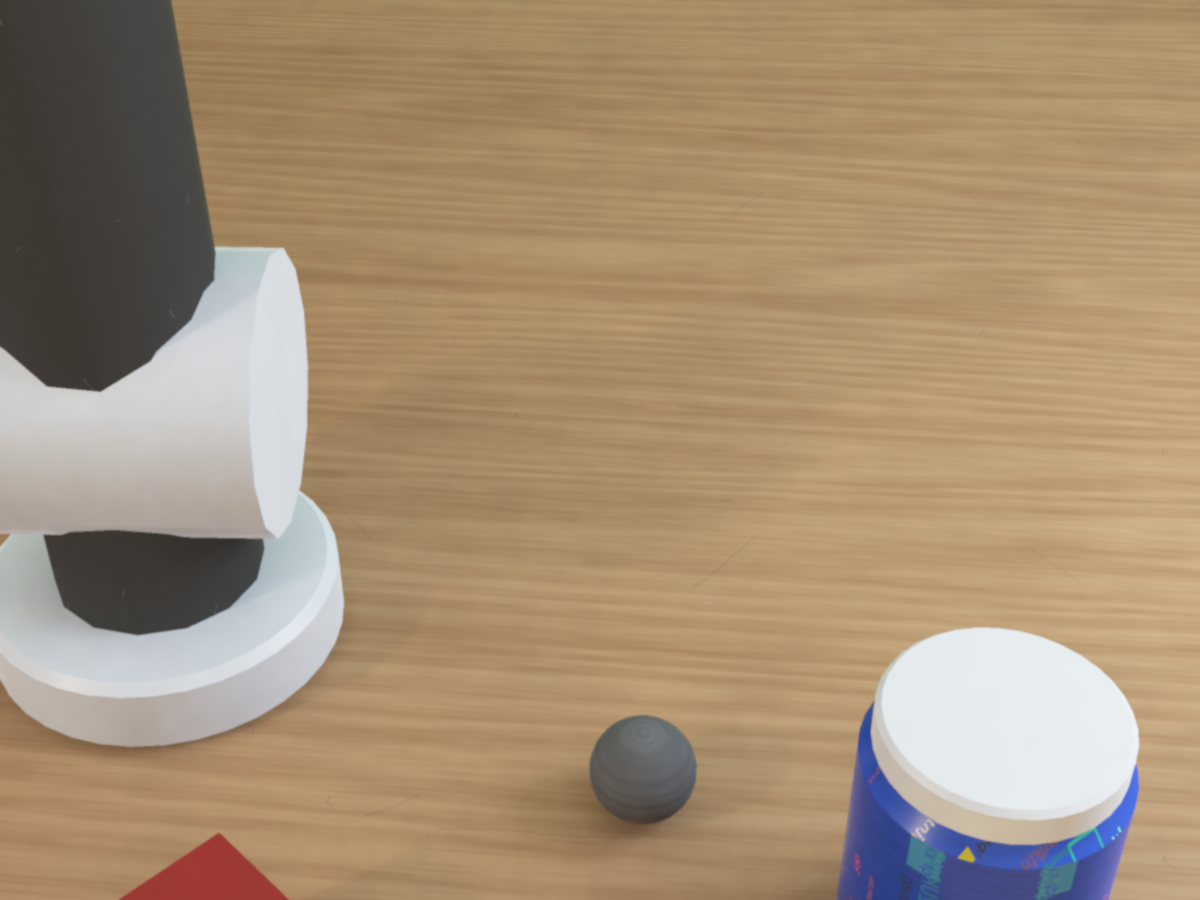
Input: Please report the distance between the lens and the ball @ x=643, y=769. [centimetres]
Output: 62.3
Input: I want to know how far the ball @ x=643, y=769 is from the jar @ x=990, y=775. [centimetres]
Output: 15.1
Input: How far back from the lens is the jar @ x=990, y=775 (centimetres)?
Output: 51.1
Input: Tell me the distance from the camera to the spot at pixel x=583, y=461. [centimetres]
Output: 81.9
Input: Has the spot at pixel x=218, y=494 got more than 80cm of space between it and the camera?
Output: no
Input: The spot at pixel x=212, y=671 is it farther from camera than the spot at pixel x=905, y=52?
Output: no
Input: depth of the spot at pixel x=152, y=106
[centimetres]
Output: 55.3
